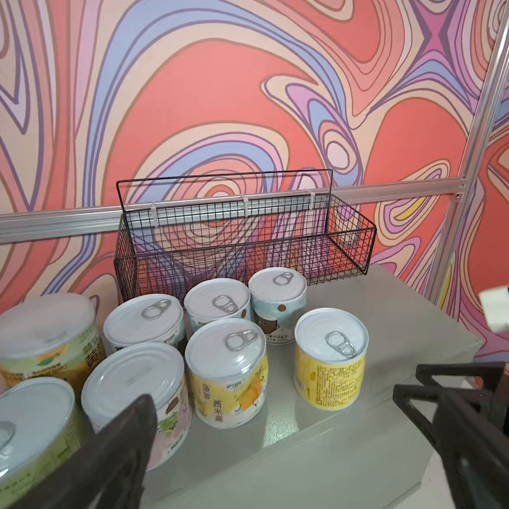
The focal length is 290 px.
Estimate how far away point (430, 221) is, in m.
0.786
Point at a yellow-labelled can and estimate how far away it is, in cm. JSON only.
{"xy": [331, 334], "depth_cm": 29.4}
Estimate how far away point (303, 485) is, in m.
0.315
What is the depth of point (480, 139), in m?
0.698
